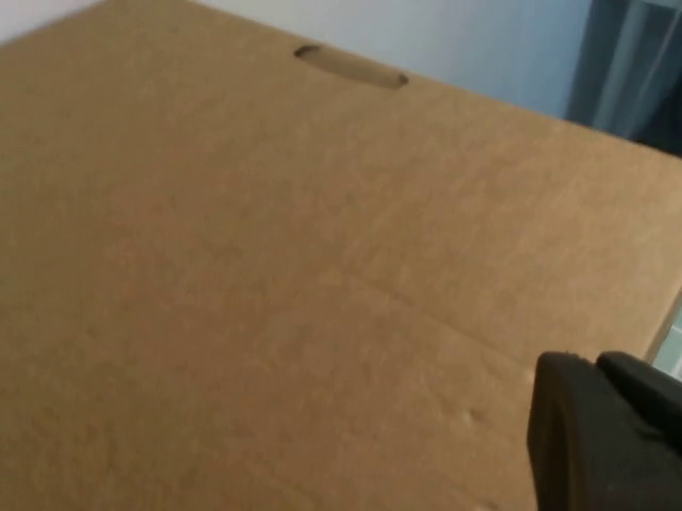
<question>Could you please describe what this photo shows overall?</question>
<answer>A broad, plain brown surface that looks like cardboard fills most of the view, with a slot cut near its far edge. Dark gripper fingers reach in at the lower right. Behind the surface is a pale, bluish-grey background with a darker area at the upper right.</answer>
<question>Tell me the distance between the camera and the darker blue-grey upright panel at x=629, y=63. A rough figure will do.</question>
<answer>around 43 in</answer>
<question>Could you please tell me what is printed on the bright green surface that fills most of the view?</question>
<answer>The surface is brown, not green, and no printing is visible.</answer>
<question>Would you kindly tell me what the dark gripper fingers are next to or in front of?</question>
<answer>The brown cardboard-like surface</answer>
